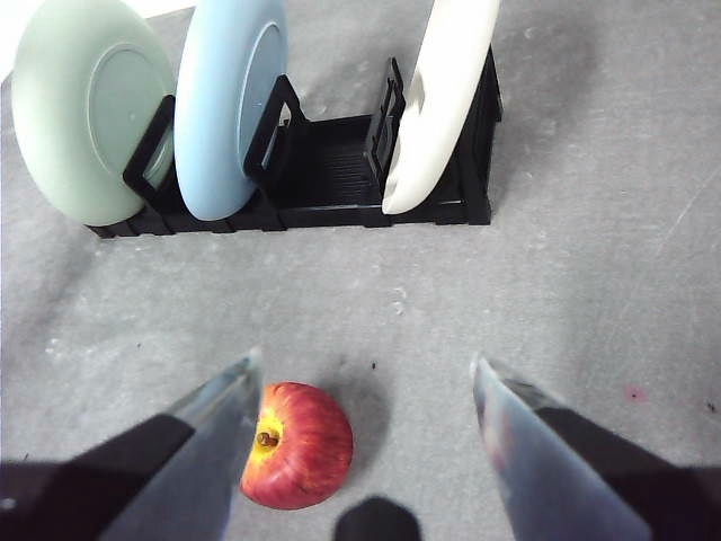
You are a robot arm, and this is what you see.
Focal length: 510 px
point-to-point distance the point at (127, 132)–the point at (639, 406) (centimeters): 44
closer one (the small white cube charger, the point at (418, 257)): Not in the image
depth at the point at (607, 494) (centimeters): 7
apple (x, y): (295, 445)
